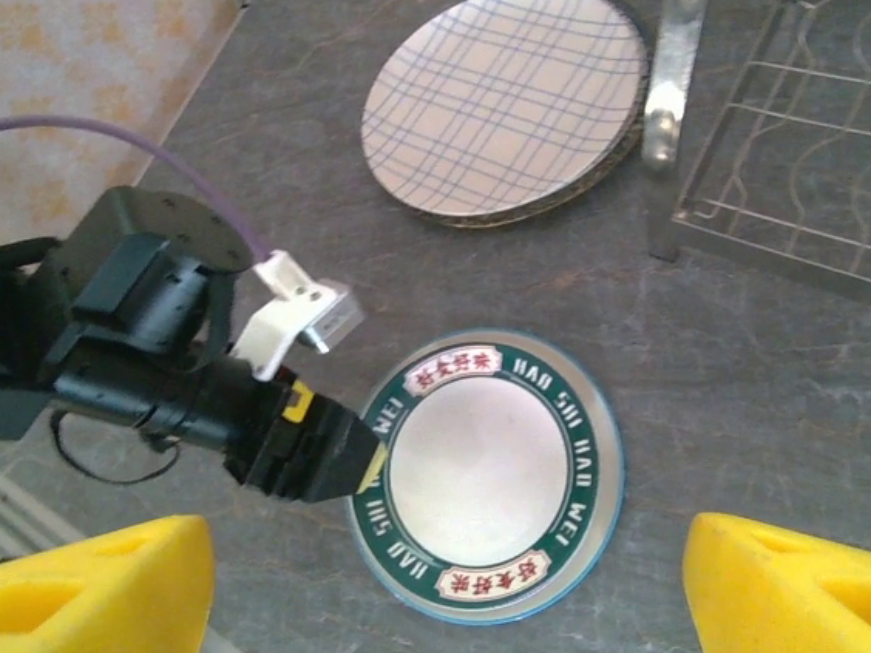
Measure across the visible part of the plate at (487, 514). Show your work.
Actual size ≈ 20.2 cm
Edges: (464, 622), (514, 333)
Size in the image = √((514 − 464)² + (622 − 333)²) = 293 px
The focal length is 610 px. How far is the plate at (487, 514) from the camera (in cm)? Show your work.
Depth = focal length × actual size ÷ size in the image = 610 × 20.2 ÷ 293 = 42.1 cm
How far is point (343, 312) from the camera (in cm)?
38.3
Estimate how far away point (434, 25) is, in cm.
59.8
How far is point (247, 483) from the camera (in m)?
0.339
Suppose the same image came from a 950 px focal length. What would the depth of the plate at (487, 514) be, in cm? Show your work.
Depth = focal length × actual size ÷ size in the image = 950 × 20.2 ÷ 293 = 65.5 cm
